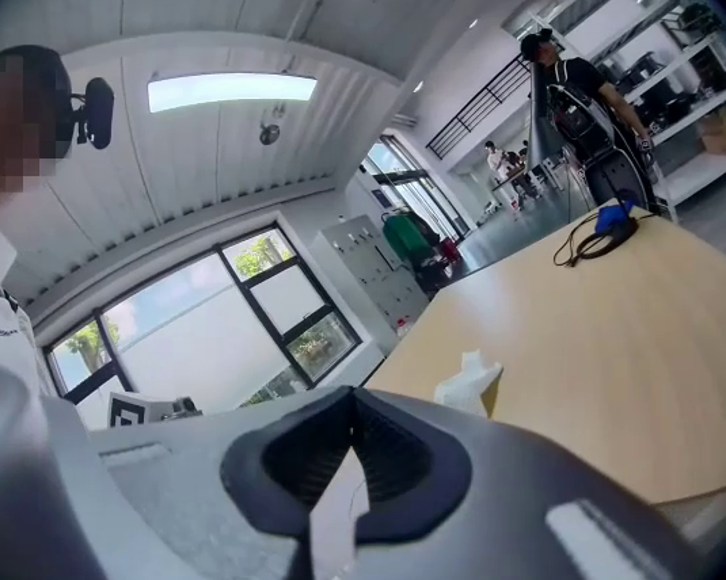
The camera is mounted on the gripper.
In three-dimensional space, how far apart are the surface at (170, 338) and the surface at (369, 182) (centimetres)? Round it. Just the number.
413
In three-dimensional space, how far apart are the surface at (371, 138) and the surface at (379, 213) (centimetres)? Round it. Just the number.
135
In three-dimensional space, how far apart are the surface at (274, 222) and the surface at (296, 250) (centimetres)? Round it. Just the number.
54
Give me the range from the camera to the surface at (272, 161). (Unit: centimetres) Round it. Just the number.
207
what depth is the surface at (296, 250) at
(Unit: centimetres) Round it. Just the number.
278
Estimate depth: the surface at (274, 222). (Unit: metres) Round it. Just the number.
2.77
